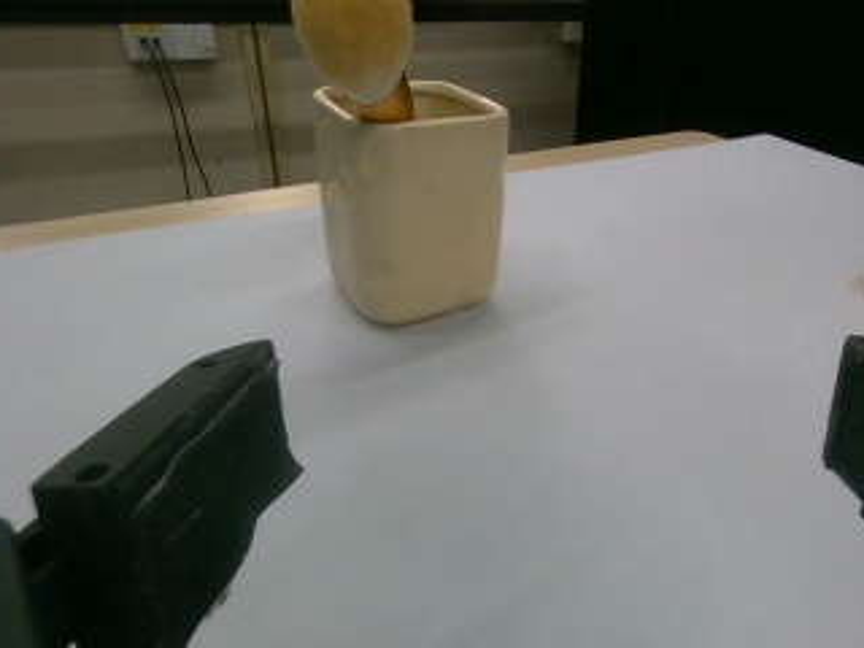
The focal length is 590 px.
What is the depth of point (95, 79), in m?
1.179
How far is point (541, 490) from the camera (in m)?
0.231
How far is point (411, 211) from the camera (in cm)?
27.8
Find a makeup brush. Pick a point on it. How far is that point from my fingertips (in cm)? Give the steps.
Where the fingertips would meet: pixel (547, 363), depth: about 11.4 cm
Makeup brush: pixel (355, 33), depth: about 20.5 cm
Forward = object depth - fingertip depth = 20.5 - 11.4 = 9.1 cm
Right of the fingertips: about -6.0 cm
Down from the fingertips: about -11.0 cm
Straight-line distance = sqrt(forward^2 + right^2 + down^2) = sqrt(9.1^2 + (-6.0)^2 + (-11.0)^2) = 15.5 cm
